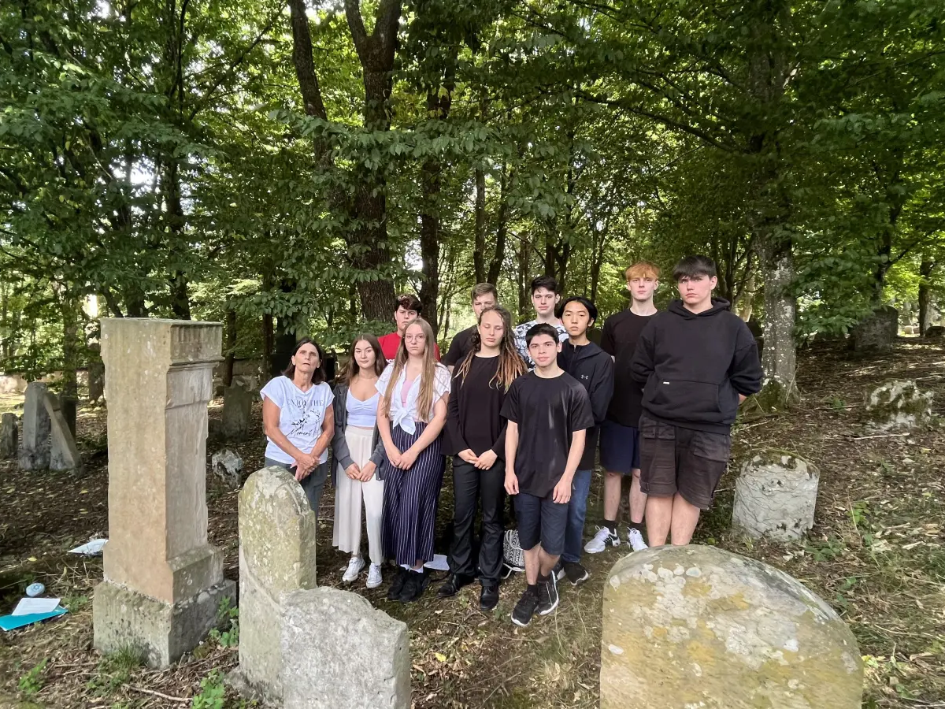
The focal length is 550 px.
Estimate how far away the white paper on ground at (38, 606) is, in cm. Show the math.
Edges: (15, 607), (60, 602)
Physical size ≈ 30.0 cm
Size in pixels = √((60 − 15)² + (607 − 602)²) = 45 px
Distance from the camera = focal length × physical size ÷ size in pixels = 550 × 30.0 ÷ 45 = 366.7 cm
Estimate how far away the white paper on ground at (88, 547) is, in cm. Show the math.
Edges: (68, 551), (103, 549)
Physical size ≈ 28.6 cm
Size in pixels = √((103 − 68)² + (551 − 549)²) = 35 px
Distance from the camera = focal length × physical size ÷ size in pixels = 550 × 28.6 ÷ 35 = 449.4 cm
